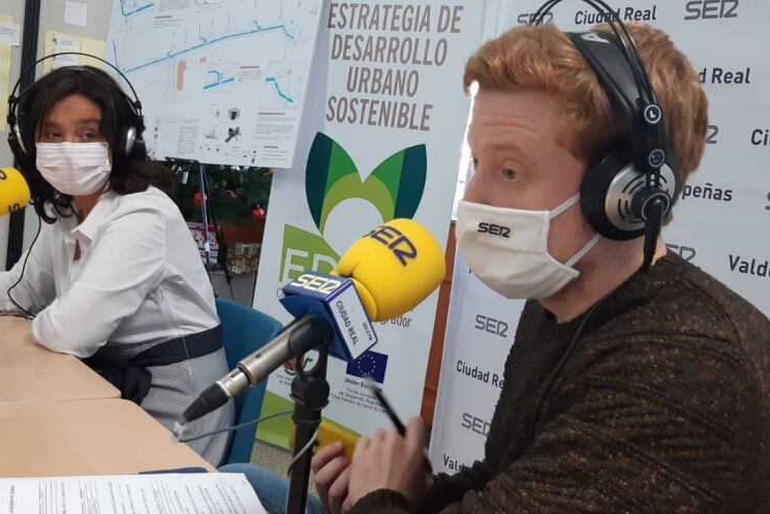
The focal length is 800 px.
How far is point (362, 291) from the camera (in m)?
0.876
